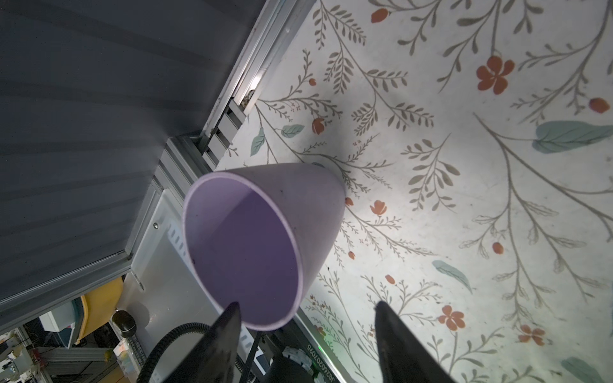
What's the along-axis gap between the gripper tips and the lavender tumbler?
Roughly 10 millimeters.
To line the hand up with the lavender tumbler, how far left or right, and how far up or down?
I'd say 7 millimeters to the left and 37 millimeters up.
